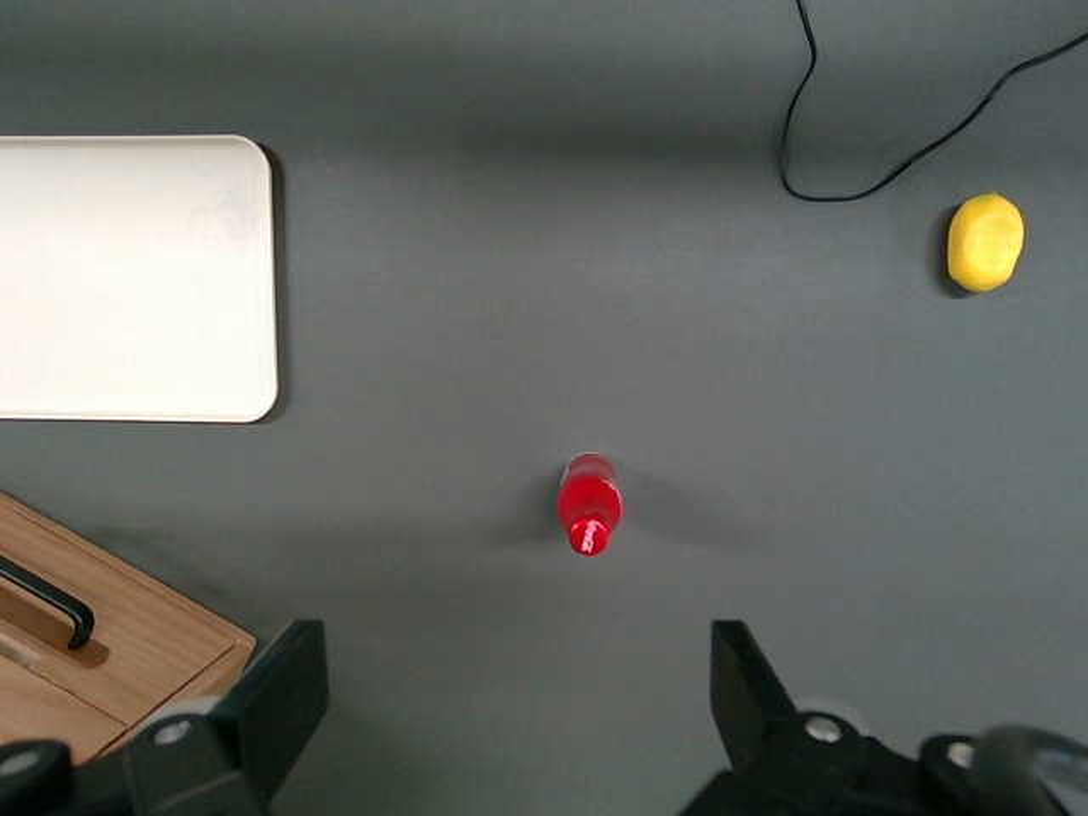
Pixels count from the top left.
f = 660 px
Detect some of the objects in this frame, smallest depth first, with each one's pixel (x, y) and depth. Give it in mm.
- red bottle: [589, 505]; 482 mm
- yellow lemon: [985, 247]; 555 mm
- wooden drawer cabinet: [150, 646]; 575 mm
- white tray: [136, 272]; 629 mm

